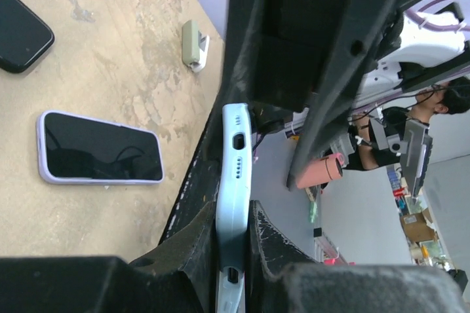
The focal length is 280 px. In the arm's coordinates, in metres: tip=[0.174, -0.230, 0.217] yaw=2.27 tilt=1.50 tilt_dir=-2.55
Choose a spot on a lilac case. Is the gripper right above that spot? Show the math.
Lilac case: pixel (50, 178)
Where the gripper would land: (39, 263)
Error right in the image ≈ -0.024 m (as if seen from straight overhead; perspective puts the point's pixel right of the landing spot)
Error up in the image ≈ 0.070 m
Image right, in the arm's axes = (cos(yaw), sin(yaw)) = (cos(2.27), sin(2.27)) = (-0.644, 0.765)
Image up, in the arm's axes = (-sin(yaw), cos(yaw)) = (-0.765, -0.644)
Move = error right × image right + error up × image up = -0.024 × (-0.644, 0.765) + 0.070 × (-0.765, -0.644) = (-0.038, -0.063) m
New position = tip + move = (0.174, -0.230) + (-0.038, -0.063) = (0.136, -0.293) m
Length of the move = √((-0.038)² + (-0.063)²) = 0.074 m
Lined up (within 0.02 m)? 0.074 ≥ 0.02, so no
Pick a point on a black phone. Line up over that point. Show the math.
Black phone: pixel (96, 152)
Where the gripper would land: (39, 263)
Error right in the image ≈ 0.005 m
Error up in the image ≈ 0.118 m
Image right, in the arm's axes = (cos(yaw), sin(yaw)) = (cos(2.27), sin(2.27)) = (-0.644, 0.765)
Image up, in the arm's axes = (-sin(yaw), cos(yaw)) = (-0.765, -0.644)
Move = error right × image right + error up × image up = 0.005 × (-0.644, 0.765) + 0.118 × (-0.765, -0.644) = (-0.093, -0.072) m
New position = tip + move = (0.174, -0.230) + (-0.093, -0.072) = (0.081, -0.302) m
Length of the move = √((-0.093)² + (-0.072)²) = 0.118 m
Lined up to begin with (within 0.02 m)? 0.118 ≥ 0.02, so no
